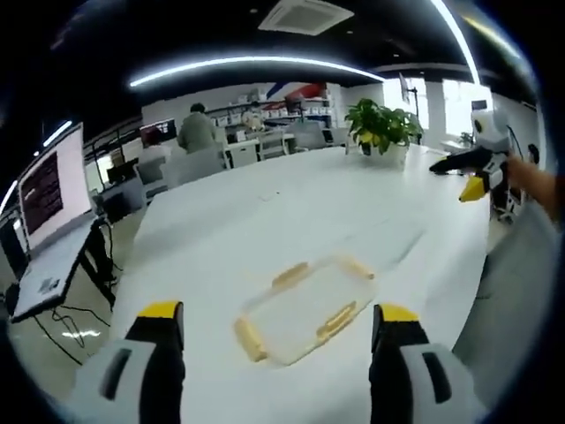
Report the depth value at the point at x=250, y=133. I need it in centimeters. 424.9cm.
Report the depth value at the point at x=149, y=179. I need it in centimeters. 177.1cm.
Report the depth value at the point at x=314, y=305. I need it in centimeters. 23.2cm.
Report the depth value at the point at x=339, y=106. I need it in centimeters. 622.5cm.
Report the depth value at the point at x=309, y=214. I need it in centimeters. 45.7cm.
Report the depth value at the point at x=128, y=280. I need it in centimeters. 30.8cm.
